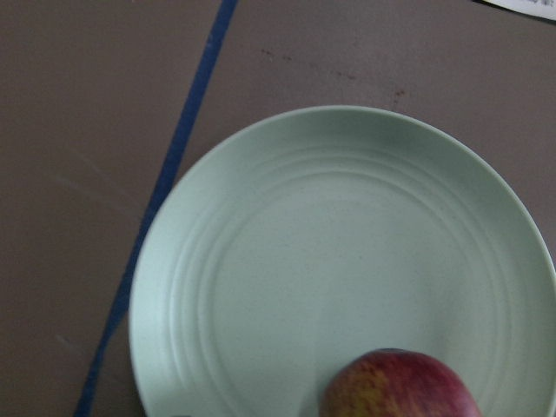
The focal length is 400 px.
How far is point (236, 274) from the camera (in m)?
0.23
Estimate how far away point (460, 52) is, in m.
0.27
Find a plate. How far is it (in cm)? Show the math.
Location: (336, 234)
Opposite edges: (343, 106), (343, 366)
Span in the image = 366 - 106 = 260 px
Actual span: about 14.7 cm
Distance = focal length * actual span / span in the image = 400 * 14.7 / 260 = 22.6 cm
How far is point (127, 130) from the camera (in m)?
0.25
